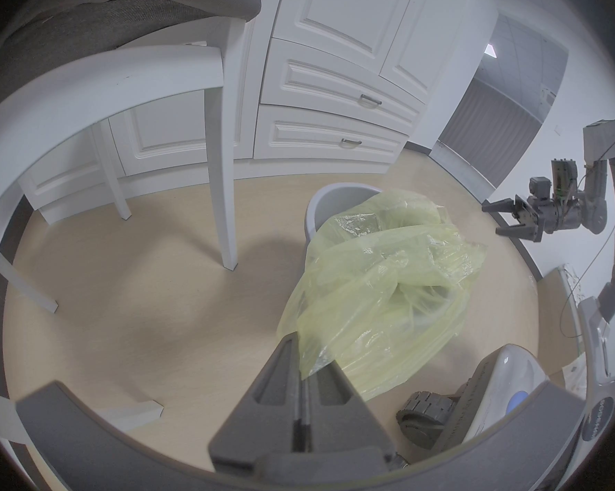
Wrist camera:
1. camera to the spot at (287,191) distance pls
Options: 409.2 centimetres | 61.4 centimetres | 217.4 centimetres | 115.5 centimetres
61.4 centimetres
2. Who is nearer to the camera, the spot at (283,110) or the spot at (238,382)?
Options: the spot at (283,110) | the spot at (238,382)
the spot at (238,382)
3. Is the spot at (173,253) farther from the camera than the spot at (386,140), or is it the other way around?
Options: the spot at (386,140) | the spot at (173,253)
the spot at (386,140)
4. How far is the spot at (340,208) from where the picture was taken?
Options: 29.6 centimetres | 17.0 centimetres
29.6 centimetres
5. Depth reading at the spot at (166,319)?
Options: 48.8 centimetres | 27.6 centimetres | 15.6 centimetres | 86.4 centimetres
27.6 centimetres
6. Distance of the spot at (386,140) relative to the spot at (340,208)?
Options: 669.5 centimetres | 70.3 centimetres | 315.8 centimetres | 149.0 centimetres
70.3 centimetres
7. How far is it from the spot at (166,319) over to the spot at (173,253)?
Options: 15.7 centimetres | 9.5 centimetres
15.7 centimetres
